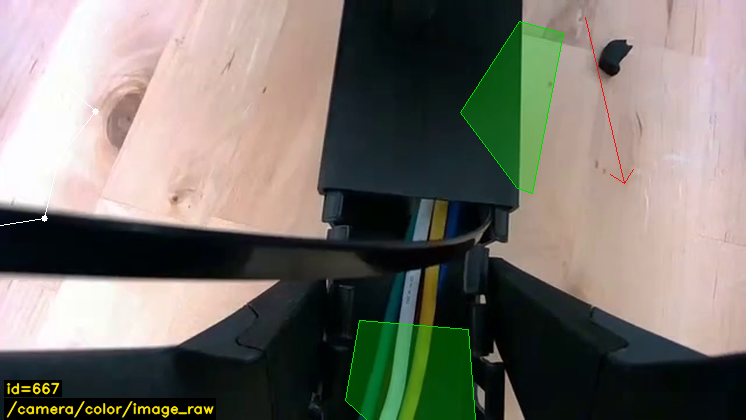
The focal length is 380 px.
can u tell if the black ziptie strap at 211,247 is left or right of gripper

left

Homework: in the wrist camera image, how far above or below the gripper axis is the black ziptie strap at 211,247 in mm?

36 millimetres up

